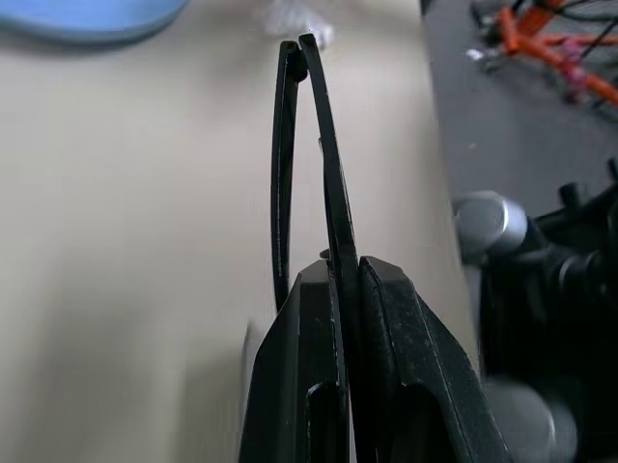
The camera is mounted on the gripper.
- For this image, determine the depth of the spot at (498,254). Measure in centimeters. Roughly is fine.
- 46 centimeters
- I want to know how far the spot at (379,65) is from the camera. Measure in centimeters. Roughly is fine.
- 36 centimeters
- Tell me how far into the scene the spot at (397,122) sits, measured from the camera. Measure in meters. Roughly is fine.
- 0.34 meters
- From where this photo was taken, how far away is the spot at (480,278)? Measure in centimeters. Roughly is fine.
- 49 centimeters
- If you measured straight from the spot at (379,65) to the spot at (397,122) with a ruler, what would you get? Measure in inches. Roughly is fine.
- 3 inches
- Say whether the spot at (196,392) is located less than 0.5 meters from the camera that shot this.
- Yes
